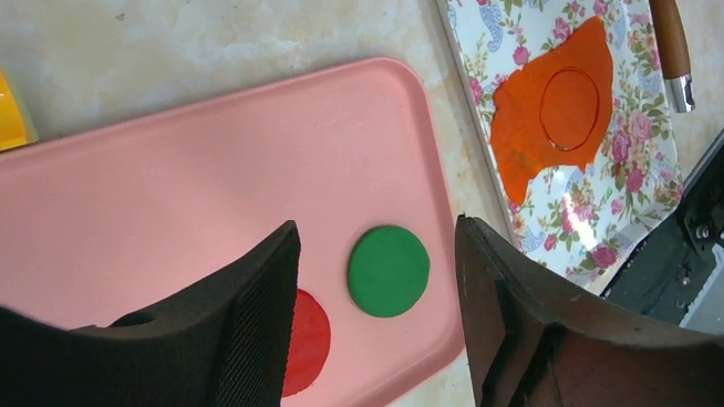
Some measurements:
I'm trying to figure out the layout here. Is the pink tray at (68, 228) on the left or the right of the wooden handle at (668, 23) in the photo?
left
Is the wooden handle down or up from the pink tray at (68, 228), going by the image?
up
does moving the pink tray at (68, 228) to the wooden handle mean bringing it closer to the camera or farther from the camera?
farther
